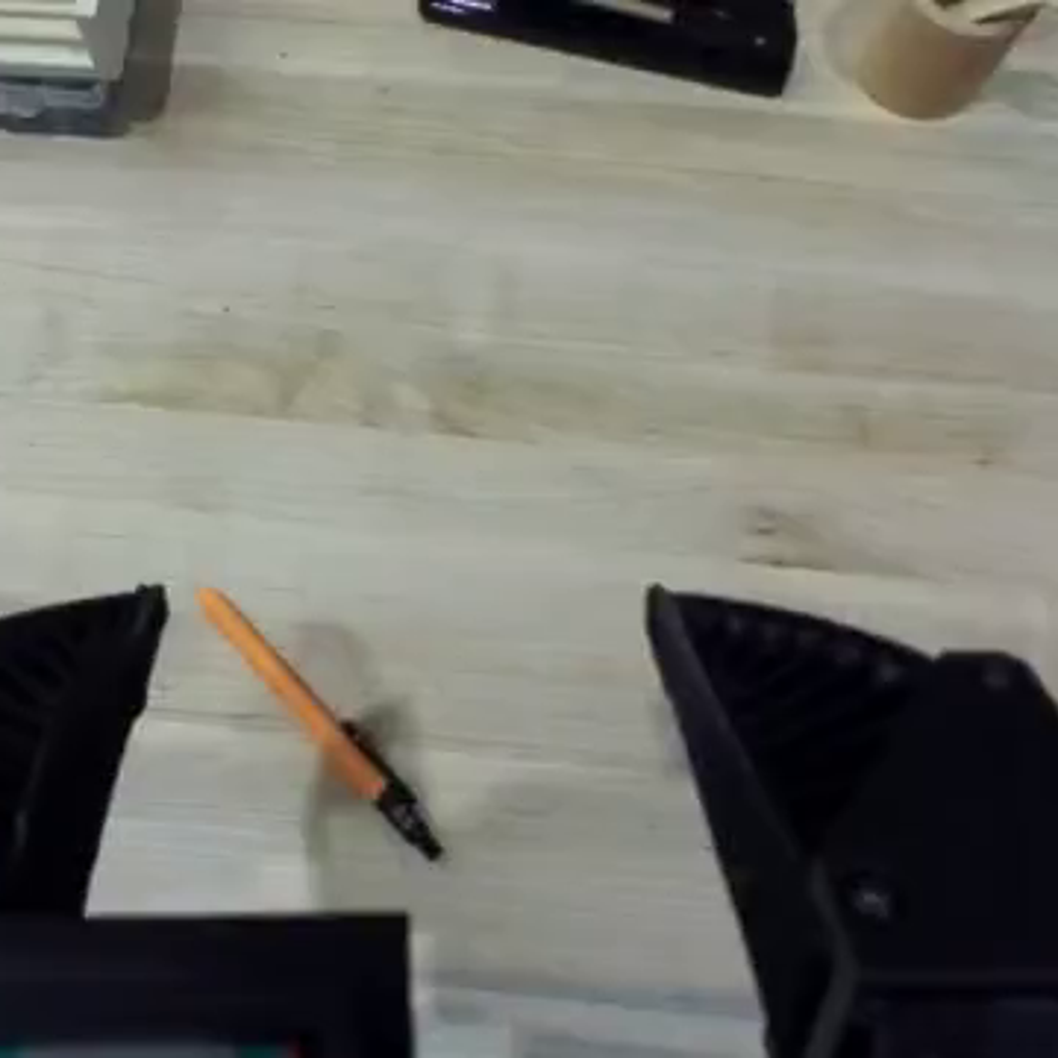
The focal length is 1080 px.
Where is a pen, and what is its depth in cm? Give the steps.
Location: (360, 765)
Endpoints: (217, 591), (437, 859)
Span in the image = √((437 - 217)² + (859 - 591)²) = 347 px
True span ≈ 14.2 cm
Depth = focal length × true span / span in the image = 1080 × 14.2 / 347 = 44.2 cm
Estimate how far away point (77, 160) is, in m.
0.52
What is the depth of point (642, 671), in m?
0.45
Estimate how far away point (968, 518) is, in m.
0.46
